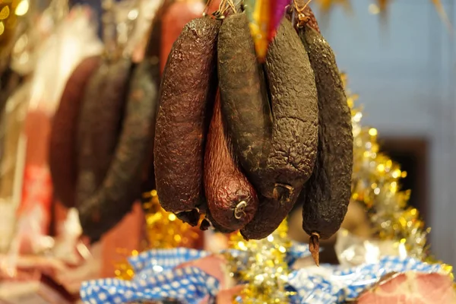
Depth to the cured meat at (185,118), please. 39.9 inches
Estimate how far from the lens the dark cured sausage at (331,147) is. 40.0 inches
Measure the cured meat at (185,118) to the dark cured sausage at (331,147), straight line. 5.8 inches
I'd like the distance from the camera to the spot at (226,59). 39.8 inches
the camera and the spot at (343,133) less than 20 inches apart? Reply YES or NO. NO
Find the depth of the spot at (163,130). 40.1 inches
